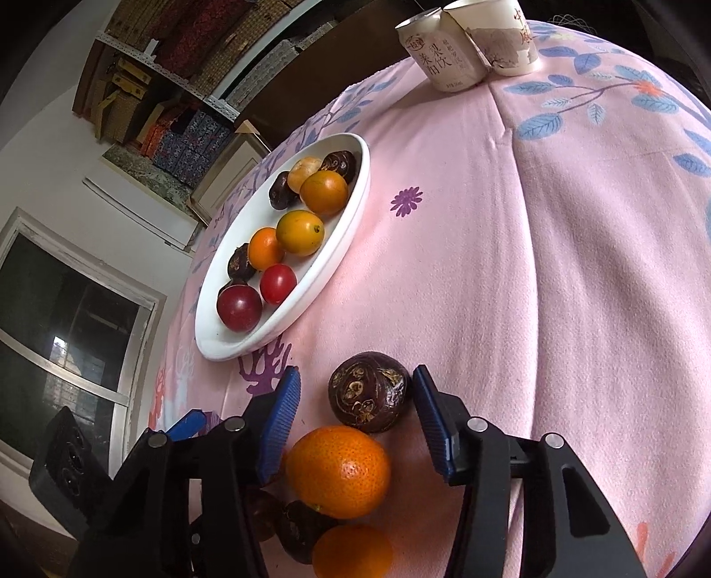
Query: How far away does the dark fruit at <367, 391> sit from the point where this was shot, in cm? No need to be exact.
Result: Roughly 11 centimetres from the viewpoint.
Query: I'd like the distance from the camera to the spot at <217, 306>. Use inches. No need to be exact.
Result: Close to 8 inches.
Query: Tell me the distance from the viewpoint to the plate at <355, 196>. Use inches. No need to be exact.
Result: Maybe 6 inches.
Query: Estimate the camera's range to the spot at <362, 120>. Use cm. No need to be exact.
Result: Its depth is about 30 centimetres.
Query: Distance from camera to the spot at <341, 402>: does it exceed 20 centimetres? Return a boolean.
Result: false
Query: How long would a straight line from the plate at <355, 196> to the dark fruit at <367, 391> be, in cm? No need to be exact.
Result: Straight line: 11 centimetres.
